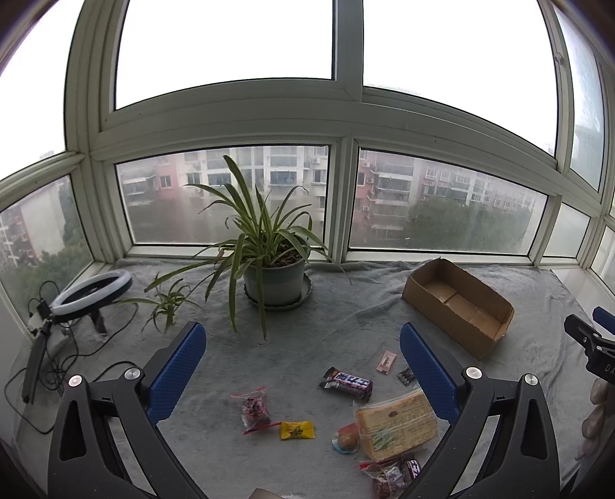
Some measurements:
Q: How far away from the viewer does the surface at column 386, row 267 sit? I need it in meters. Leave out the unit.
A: 0.606
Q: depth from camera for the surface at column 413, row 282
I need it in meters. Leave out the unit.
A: 0.465
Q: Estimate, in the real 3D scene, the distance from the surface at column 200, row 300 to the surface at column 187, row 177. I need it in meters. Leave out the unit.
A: 0.317
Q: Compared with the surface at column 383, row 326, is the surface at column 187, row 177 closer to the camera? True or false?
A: false
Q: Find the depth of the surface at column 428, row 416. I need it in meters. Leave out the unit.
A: 0.233
